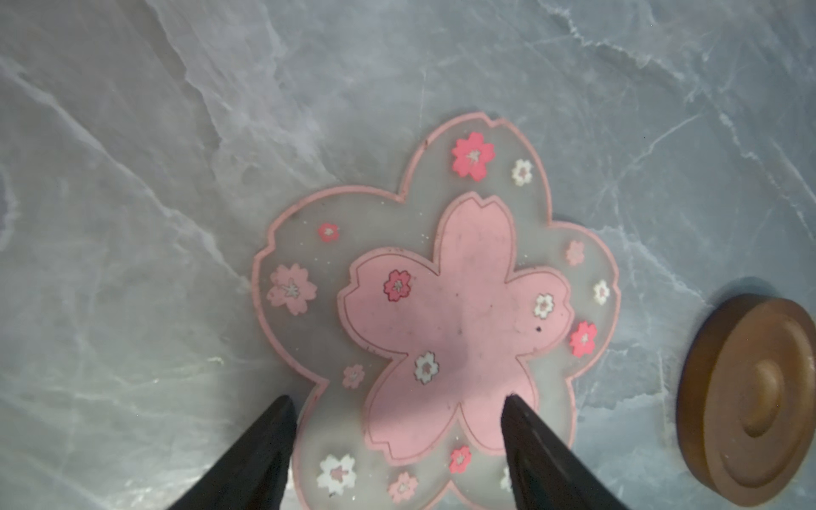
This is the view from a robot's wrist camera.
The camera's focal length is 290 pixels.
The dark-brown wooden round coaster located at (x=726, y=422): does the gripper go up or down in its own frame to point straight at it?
Down.
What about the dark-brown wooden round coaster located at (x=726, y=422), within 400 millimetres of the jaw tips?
Yes.
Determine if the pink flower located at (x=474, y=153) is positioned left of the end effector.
No.
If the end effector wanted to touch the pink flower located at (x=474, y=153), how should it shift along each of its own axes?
Right 32 millimetres, then up 68 millimetres, then forward 54 millimetres.
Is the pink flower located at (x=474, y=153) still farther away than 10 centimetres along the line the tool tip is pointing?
No.
